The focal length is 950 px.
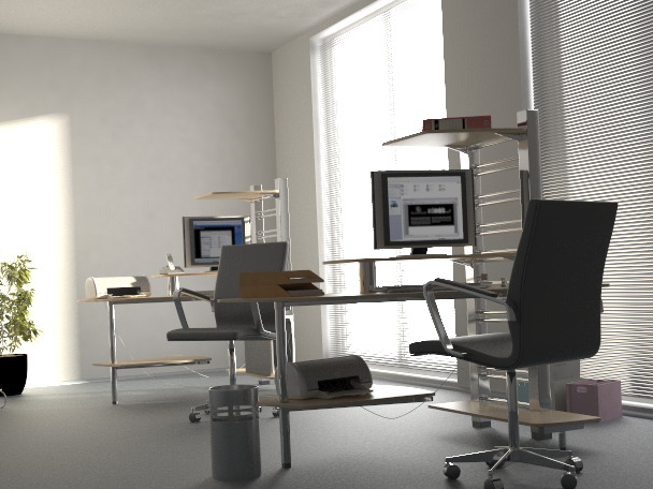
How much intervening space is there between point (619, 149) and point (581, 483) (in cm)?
234

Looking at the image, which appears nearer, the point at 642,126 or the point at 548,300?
the point at 548,300

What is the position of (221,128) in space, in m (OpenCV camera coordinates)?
(-0.97, -1.08, 8.86)

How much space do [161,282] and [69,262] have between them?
845mm

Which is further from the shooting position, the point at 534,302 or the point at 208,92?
the point at 208,92

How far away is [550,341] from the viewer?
345cm

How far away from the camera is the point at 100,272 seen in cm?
826

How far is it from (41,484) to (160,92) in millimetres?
5286

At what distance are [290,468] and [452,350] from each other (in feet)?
3.20

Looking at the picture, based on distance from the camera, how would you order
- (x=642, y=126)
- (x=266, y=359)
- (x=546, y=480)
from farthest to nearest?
1. (x=266, y=359)
2. (x=642, y=126)
3. (x=546, y=480)

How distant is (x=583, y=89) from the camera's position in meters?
5.54

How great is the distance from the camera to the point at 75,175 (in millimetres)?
8204

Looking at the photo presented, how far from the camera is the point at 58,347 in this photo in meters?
8.05

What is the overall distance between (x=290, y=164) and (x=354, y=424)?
4.04 metres

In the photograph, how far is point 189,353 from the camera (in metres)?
8.59

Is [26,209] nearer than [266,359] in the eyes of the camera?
No

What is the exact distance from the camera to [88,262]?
8.21m

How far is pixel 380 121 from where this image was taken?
755cm

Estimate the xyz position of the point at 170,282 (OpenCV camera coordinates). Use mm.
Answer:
(-1125, 275, 6816)

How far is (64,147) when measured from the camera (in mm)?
8169

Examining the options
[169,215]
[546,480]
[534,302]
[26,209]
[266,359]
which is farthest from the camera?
[169,215]

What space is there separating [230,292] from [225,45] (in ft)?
11.8

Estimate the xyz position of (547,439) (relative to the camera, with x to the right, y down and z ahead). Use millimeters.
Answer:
(1044, 924, 4517)
